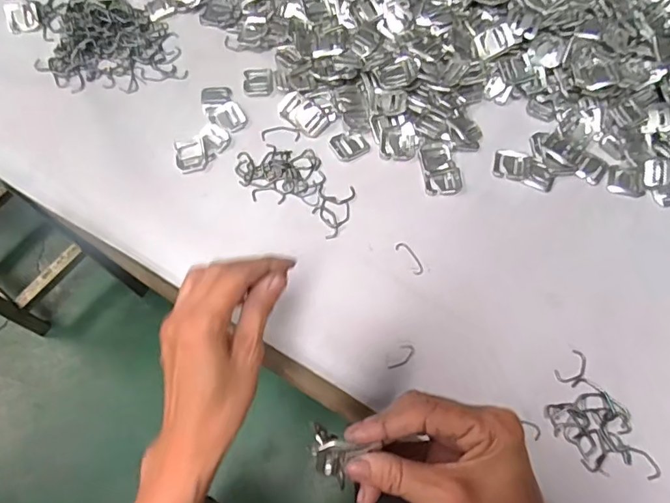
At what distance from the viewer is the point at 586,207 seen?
469 mm

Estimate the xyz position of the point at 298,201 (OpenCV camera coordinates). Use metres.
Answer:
(-0.035, -0.048, 0.476)

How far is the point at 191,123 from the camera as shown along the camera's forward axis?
0.507 m

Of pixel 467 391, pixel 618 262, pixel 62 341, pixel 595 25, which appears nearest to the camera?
pixel 467 391

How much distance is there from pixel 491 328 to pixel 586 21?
334 mm

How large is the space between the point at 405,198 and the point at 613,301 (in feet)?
0.669

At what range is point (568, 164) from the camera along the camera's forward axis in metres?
0.479

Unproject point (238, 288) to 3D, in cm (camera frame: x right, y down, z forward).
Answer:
(-5.9, 2.3, 30.3)

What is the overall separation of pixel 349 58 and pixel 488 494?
1.394 feet

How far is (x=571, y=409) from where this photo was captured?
39.7 centimetres

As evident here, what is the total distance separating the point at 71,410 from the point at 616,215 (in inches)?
48.12

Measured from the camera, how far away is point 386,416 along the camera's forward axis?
258 millimetres

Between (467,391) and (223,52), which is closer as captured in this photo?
(467,391)

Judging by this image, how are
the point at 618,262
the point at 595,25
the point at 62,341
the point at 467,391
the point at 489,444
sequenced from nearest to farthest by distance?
the point at 489,444 → the point at 467,391 → the point at 618,262 → the point at 595,25 → the point at 62,341

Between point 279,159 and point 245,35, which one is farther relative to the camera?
point 245,35

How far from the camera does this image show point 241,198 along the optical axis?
479 millimetres

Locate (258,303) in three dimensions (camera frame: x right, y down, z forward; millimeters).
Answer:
(-48, 33, 314)

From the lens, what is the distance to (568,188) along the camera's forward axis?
47.5 centimetres

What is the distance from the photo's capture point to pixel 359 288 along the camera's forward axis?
441mm

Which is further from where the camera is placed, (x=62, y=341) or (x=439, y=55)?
(x=62, y=341)

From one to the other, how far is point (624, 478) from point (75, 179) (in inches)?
21.32

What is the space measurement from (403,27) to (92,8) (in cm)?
35.1

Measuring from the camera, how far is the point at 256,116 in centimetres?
51.0
